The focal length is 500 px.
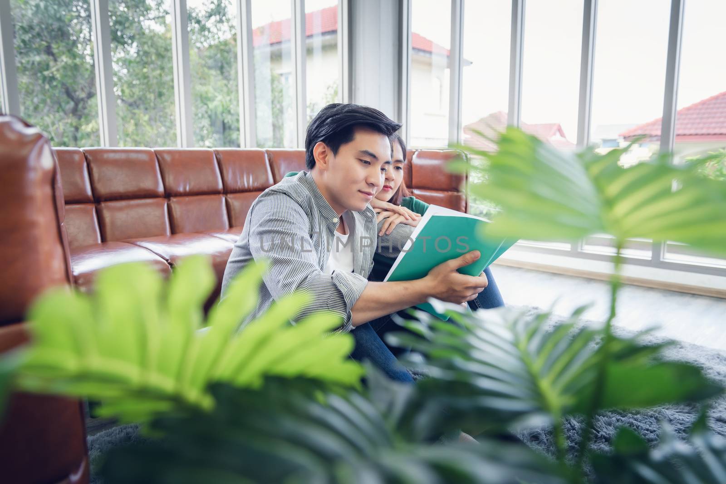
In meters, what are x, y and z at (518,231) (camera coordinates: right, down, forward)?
(0.09, -0.01, 0.30)

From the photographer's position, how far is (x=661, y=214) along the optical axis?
33 centimetres

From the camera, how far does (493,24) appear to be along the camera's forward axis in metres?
4.41

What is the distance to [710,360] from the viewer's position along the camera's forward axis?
214 centimetres

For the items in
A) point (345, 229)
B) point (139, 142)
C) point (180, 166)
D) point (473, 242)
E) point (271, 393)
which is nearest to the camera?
point (271, 393)

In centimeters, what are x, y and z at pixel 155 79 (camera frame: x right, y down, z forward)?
(-156, -122, 374)

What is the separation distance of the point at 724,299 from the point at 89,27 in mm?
4532

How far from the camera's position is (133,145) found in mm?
3635

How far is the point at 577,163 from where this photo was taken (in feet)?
1.26

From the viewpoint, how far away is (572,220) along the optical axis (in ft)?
1.06

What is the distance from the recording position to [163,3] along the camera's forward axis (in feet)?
12.2

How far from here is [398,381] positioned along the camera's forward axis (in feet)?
4.05

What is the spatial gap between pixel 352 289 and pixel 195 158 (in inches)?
84.7

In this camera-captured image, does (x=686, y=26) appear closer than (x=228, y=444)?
No

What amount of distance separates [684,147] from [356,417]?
32 cm

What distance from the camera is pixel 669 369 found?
37 centimetres

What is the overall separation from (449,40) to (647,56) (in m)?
1.80

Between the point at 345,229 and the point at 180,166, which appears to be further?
the point at 180,166

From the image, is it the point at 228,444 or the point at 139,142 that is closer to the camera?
the point at 228,444

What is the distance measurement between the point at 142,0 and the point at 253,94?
1.08 meters

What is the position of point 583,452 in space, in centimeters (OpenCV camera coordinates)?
(18, 17, 40)

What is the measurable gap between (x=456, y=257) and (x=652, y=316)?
2.11 meters

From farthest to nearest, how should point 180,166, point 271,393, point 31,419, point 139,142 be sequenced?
1. point 139,142
2. point 180,166
3. point 31,419
4. point 271,393
